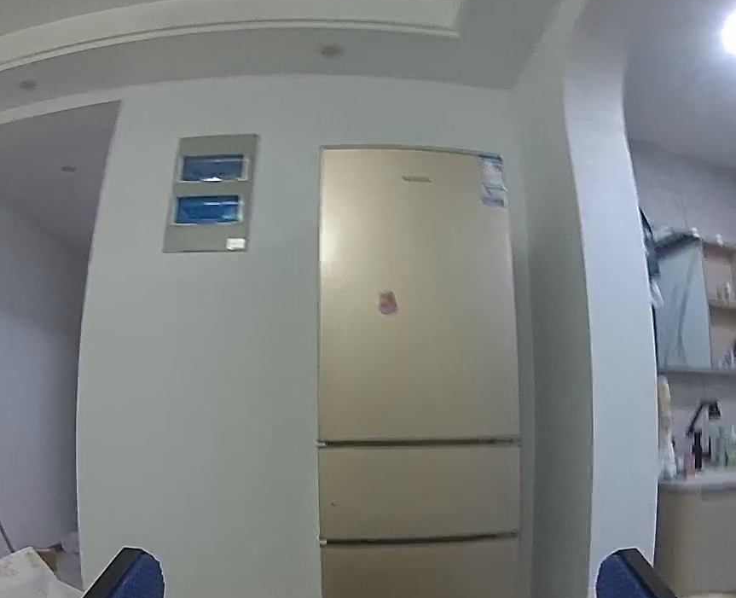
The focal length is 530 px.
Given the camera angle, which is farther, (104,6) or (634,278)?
(104,6)

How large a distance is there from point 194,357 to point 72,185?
1817 mm

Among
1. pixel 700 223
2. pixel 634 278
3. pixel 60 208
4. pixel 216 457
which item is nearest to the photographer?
pixel 634 278

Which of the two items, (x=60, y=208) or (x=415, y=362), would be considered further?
(x=60, y=208)

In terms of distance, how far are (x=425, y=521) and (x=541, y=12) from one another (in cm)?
178.4

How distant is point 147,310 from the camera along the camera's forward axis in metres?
1.82

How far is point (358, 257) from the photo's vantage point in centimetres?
137.5

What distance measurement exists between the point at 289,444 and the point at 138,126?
1.47m

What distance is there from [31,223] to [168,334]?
2.25 meters

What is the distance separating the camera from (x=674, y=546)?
1334 millimetres

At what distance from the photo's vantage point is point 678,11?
136.4 centimetres

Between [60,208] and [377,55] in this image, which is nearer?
[377,55]

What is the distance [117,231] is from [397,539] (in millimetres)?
1541

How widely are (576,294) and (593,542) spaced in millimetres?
757

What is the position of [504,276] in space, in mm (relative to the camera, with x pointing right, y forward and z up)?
(368, 1394, 67)

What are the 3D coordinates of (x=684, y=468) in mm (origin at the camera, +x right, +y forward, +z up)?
(1239, 1692, -608)

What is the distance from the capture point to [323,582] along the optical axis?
45.20 inches

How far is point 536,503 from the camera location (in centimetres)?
171.4

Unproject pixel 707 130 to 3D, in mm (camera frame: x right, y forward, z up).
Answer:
(1543, 1987, 870)

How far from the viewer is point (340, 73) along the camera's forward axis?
2.13 m

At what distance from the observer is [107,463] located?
5.447 ft

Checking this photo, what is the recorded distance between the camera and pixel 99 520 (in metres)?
1.60

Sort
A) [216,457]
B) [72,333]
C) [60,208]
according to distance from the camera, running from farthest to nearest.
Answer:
[72,333], [60,208], [216,457]
